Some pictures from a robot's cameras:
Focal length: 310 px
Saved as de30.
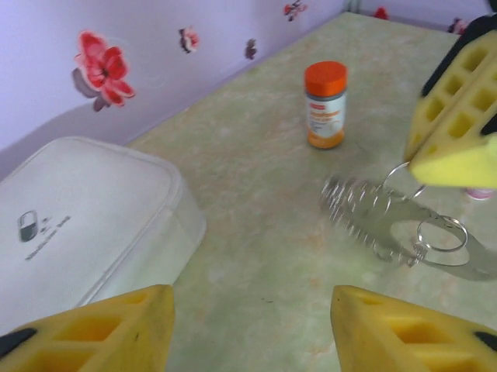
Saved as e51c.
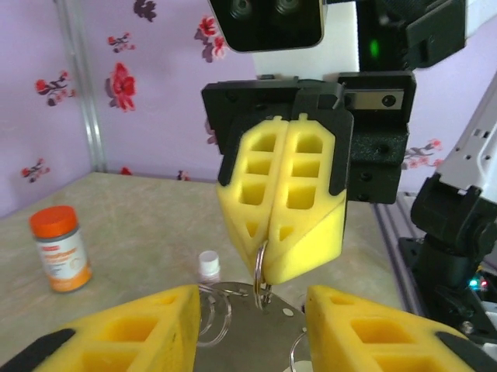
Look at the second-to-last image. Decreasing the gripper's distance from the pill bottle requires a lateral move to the right.
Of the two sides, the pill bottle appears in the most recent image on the left.
